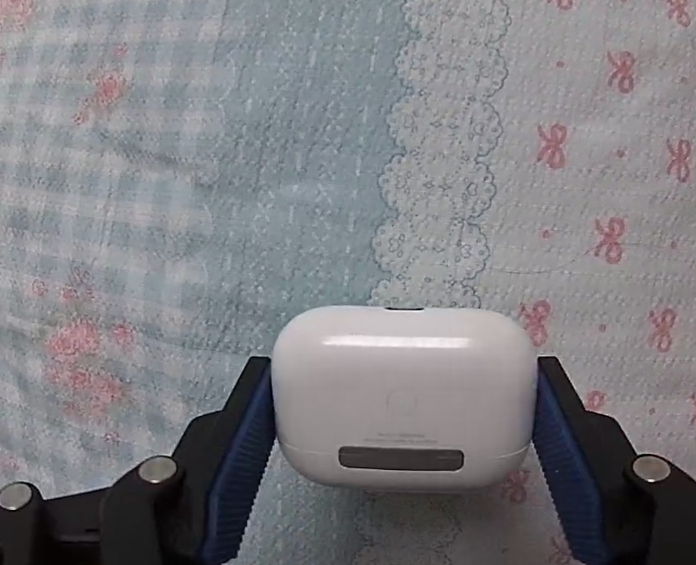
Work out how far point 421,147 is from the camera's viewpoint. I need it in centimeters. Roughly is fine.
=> 17 centimeters
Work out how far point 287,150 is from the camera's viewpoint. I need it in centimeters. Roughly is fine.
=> 17 centimeters
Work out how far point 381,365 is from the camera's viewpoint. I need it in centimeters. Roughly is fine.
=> 10 centimeters
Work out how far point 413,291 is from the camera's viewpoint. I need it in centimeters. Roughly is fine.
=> 17 centimeters
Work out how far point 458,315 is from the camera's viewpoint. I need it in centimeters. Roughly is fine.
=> 10 centimeters
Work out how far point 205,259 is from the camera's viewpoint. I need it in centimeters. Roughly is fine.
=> 18 centimeters
